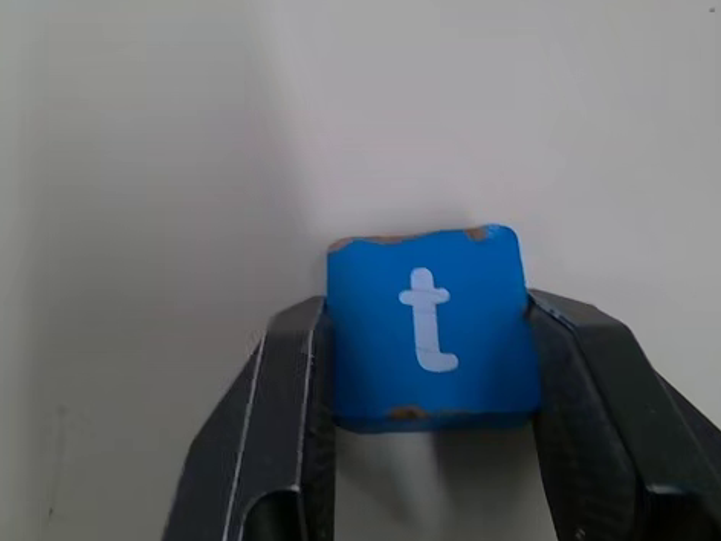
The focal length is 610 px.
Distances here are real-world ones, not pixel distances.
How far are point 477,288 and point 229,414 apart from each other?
0.05m

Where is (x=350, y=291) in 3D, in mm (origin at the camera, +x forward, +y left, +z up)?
(98, 2, -3)

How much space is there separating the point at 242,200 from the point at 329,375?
4.4 cm

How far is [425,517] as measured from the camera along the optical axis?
9.3 cm

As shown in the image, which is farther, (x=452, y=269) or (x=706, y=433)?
(x=452, y=269)

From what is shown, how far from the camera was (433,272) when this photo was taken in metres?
0.10

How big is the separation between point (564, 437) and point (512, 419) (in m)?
0.01

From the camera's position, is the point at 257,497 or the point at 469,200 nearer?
the point at 257,497

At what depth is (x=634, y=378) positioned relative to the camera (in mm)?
69

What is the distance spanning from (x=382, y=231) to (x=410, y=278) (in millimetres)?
17

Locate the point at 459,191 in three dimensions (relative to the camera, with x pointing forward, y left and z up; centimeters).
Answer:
(11.4, -1.8, 1.5)

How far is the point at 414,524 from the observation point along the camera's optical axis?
9.2 cm

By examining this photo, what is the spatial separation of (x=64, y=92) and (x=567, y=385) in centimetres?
11.1

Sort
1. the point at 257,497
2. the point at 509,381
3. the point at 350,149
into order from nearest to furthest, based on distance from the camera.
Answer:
the point at 257,497, the point at 509,381, the point at 350,149

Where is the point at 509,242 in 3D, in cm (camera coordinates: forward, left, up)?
(10.1, -2.5, 0.5)

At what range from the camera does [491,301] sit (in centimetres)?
9.6

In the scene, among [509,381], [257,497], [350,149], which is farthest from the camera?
[350,149]

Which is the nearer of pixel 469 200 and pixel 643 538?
pixel 643 538

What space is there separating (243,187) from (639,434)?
0.08m

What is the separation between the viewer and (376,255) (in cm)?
10.0

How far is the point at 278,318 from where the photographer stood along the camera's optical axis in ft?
0.29

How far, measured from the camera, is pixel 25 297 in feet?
0.35

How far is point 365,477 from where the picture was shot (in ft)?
0.31
